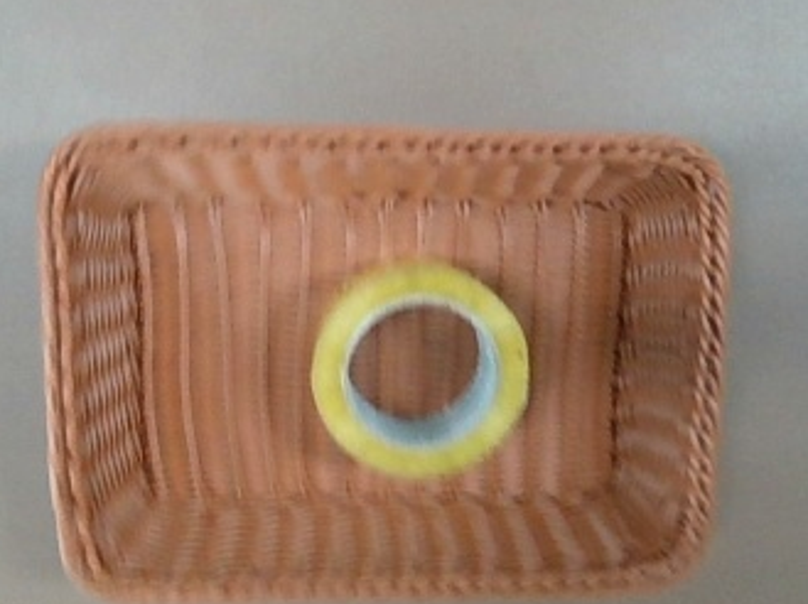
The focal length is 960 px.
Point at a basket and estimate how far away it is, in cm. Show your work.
Location: (202, 244)
Opposite edges: (47, 364), (720, 364)
Size in the image = 720 − 47 = 673 px
Actual size ≈ 34.7 cm
Depth = focal length × actual size ÷ size in the image = 960 × 34.7 ÷ 673 = 49.5 cm
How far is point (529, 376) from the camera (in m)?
0.554
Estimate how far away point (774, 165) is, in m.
0.551
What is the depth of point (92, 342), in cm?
49.3
